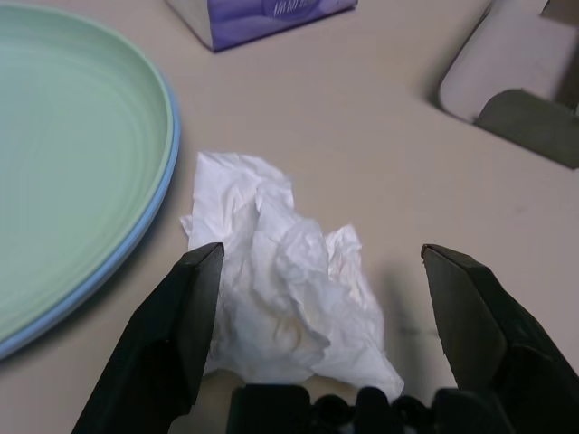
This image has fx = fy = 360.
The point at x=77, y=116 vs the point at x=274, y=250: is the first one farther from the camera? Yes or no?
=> Yes.
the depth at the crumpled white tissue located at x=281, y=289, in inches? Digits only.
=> 4.5
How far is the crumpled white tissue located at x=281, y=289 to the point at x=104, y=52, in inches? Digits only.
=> 6.1
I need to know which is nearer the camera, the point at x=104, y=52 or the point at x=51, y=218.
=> point at x=51, y=218
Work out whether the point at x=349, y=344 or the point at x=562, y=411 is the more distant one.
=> point at x=349, y=344
